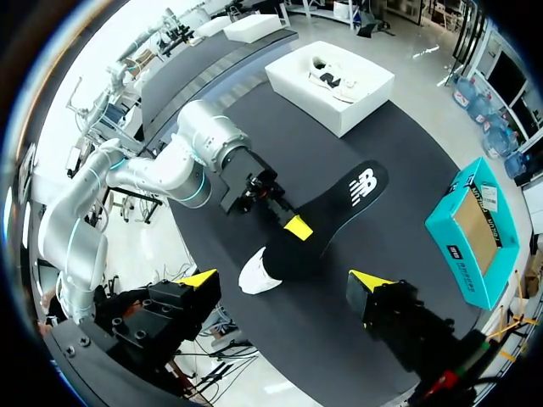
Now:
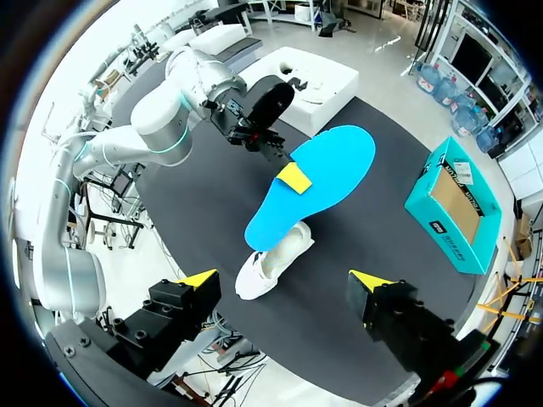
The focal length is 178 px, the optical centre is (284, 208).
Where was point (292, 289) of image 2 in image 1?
[295, 290]
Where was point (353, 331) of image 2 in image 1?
[347, 344]
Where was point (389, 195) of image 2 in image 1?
[410, 209]
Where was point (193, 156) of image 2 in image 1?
hidden
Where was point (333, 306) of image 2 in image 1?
[333, 315]
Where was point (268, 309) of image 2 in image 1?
[268, 306]
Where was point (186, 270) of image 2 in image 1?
[195, 256]
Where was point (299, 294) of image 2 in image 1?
[302, 297]
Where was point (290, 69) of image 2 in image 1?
[323, 65]
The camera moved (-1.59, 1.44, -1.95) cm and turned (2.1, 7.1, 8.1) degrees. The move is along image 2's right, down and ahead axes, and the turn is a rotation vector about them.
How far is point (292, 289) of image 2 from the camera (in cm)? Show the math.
Same point in image 1: (295, 290)
Lens distortion: too large to triangulate
Depth by eye ≈ 50.2 cm
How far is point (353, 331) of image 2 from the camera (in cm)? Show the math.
Same point in image 1: (347, 344)
Lens distortion: too large to triangulate
Depth by eye ≈ 44.3 cm
